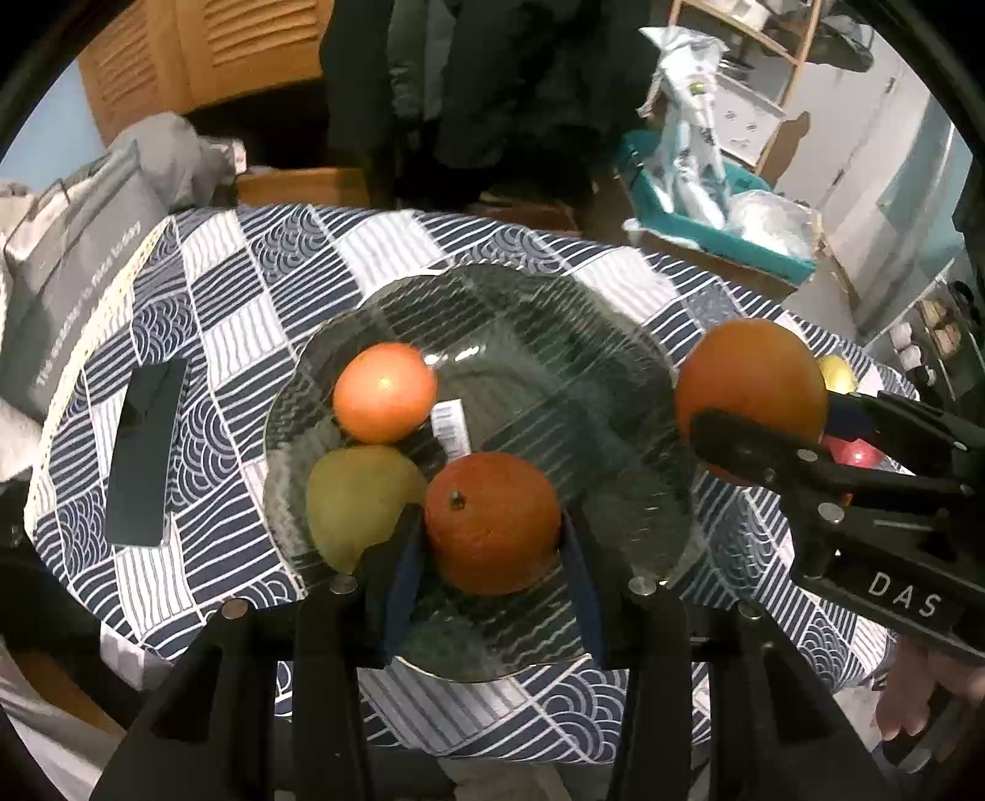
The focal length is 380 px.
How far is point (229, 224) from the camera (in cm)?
28.1
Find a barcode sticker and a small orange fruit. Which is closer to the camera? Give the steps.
Barcode sticker: at (451, 429), depth ≈ 24.3 cm
Small orange fruit: at (385, 393), depth ≈ 19.6 cm
Depths: 19.6 < 24.3
Closer to the camera: small orange fruit
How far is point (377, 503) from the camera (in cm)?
15.9
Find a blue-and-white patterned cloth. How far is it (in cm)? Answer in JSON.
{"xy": [259, 290], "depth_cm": 27.1}
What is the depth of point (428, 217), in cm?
29.9
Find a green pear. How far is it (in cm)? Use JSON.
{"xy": [357, 493], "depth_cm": 15.8}
